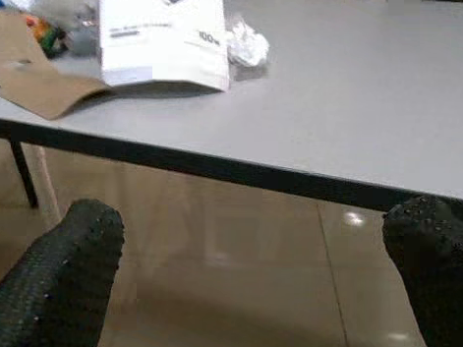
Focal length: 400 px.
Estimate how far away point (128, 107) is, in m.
0.281
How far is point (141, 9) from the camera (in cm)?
30.4
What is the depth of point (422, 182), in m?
0.212
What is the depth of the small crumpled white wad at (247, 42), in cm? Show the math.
True size: about 3.7 cm
Endpoints: (247, 24), (247, 68)
Size in the image = 68 - 24 = 44 px
Distance = focal length * true size / size in the image = 400 * 3.7 / 44 = 33.6 cm
